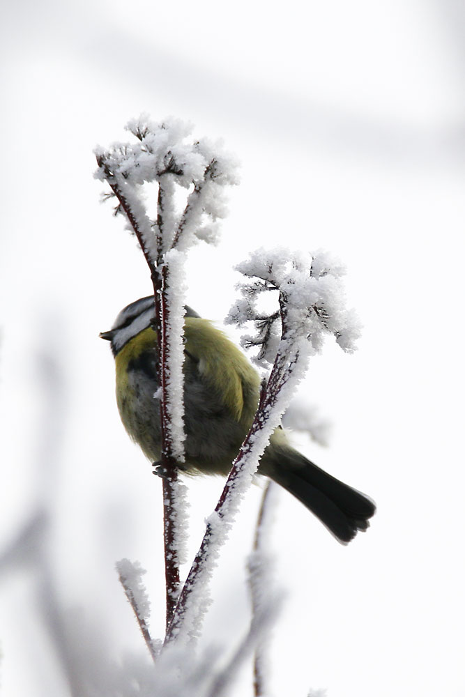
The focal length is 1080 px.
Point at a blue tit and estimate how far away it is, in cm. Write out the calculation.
Location: (219, 415)
Endpoints: (111, 329), (364, 530)
Span in pixels = √((364 - 111)² + (530 - 329)²) = 323 px
True span ≈ 10.6 cm
Distance from the camera = focal length · true span / span in pixels = 1080 · 10.6 / 323 = 35.4 cm
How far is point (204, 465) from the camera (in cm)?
36.1
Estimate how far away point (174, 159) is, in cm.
17.1
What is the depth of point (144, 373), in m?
0.352
